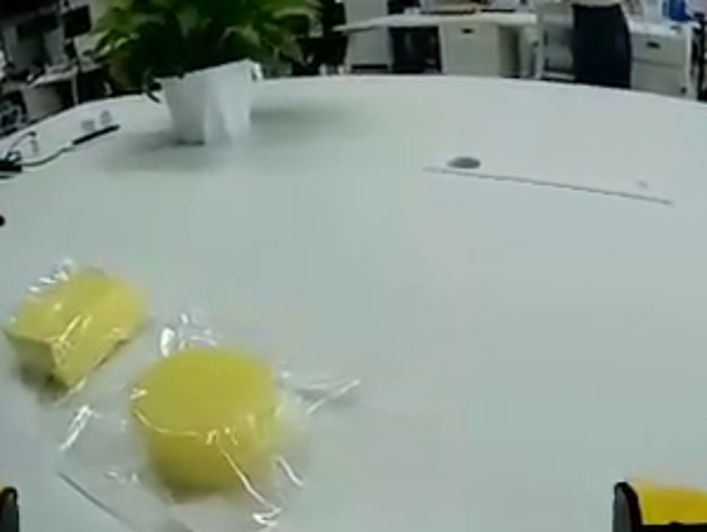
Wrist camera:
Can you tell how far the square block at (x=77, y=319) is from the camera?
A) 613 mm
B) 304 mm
B) 304 mm

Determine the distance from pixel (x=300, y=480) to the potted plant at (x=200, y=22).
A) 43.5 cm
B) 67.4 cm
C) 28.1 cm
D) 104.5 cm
B) 67.4 cm

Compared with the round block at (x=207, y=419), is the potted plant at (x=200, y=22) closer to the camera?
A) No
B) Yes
A) No

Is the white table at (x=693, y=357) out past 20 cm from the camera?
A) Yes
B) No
A) Yes

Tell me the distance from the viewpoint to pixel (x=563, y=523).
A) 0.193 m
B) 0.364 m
A) 0.193 m

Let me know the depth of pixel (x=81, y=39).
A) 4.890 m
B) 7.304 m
A) 4.890 m

